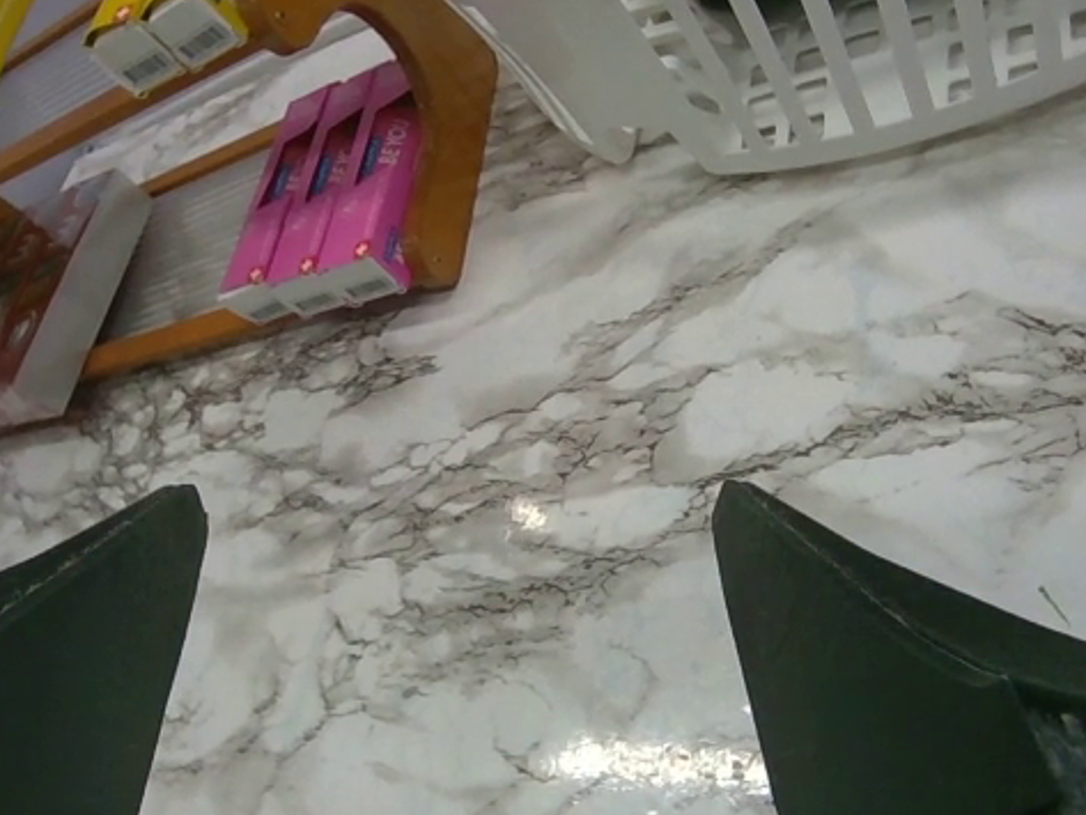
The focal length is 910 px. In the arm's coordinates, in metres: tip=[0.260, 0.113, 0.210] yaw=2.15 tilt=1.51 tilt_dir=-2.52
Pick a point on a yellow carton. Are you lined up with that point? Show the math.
Yellow carton: at (191, 14)
Spot straight below the gripper: (808, 759)
Error right in the image ≈ -0.146 m
Error up in the image ≈ 0.283 m
Image right, in the arm's axes = (cos(yaw), sin(yaw)) = (cos(2.15), sin(2.15)) = (-0.547, 0.837)
Image up, in the arm's axes = (-sin(yaw), cos(yaw)) = (-0.837, -0.547)
Move = error right · image right + error up · image up = -0.146 · (-0.547, 0.837) + 0.283 · (-0.837, -0.547) = (-0.157, -0.277) m
Target = tip + move = (0.260, 0.113) + (-0.157, -0.277) = (0.103, -0.164) m
Distance to move = √((-0.157)² + (-0.277)²) = 0.318 m
Lined up (within 0.02 m)? 0.318 ≥ 0.02, so no
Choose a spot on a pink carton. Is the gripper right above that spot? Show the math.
Pink carton: at (246, 290)
Spot straight below the gripper: (808, 759)
Error right in the image ≈ -0.234 m
Error up in the image ≈ 0.264 m
Image right, in the arm's axes = (cos(yaw), sin(yaw)) = (cos(2.15), sin(2.15)) = (-0.547, 0.837)
Image up, in the arm's axes = (-sin(yaw), cos(yaw)) = (-0.837, -0.547)
Move = error right · image right + error up · image up = -0.234 · (-0.547, 0.837) + 0.264 · (-0.837, -0.547) = (-0.093, -0.340) m
Target = tip + move = (0.260, 0.113) + (-0.093, -0.340) = (0.167, -0.227) m
Distance to move = √((-0.093)² + (-0.340)²) = 0.352 m
Lined up (within 0.02 m)? 0.352 ≥ 0.02, so no
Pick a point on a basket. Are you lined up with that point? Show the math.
Basket: at (692, 10)
Spot straight below the gripper: (808, 759)
Error right in the image ≈ 0.042 m, after correcting for the viewing angle (in raw pixels, the point is left of the landing spot)
Error up in the image ≈ 0.220 m
Image right, in the arm's axes = (cos(yaw), sin(yaw)) = (cos(2.15), sin(2.15)) = (-0.547, 0.837)
Image up, in the arm's axes = (-sin(yaw), cos(yaw)) = (-0.837, -0.547)
Move = error right · image right + error up · image up = 0.042 · (-0.547, 0.837) + 0.220 · (-0.837, -0.547) = (-0.207, -0.085) m
Target = tip + move = (0.260, 0.113) + (-0.207, -0.085) = (0.053, 0.028) m
Distance to move = √((-0.207)² + (-0.085)²) = 0.224 m
Lined up (within 0.02 m)? 0.224 ≥ 0.02, so no
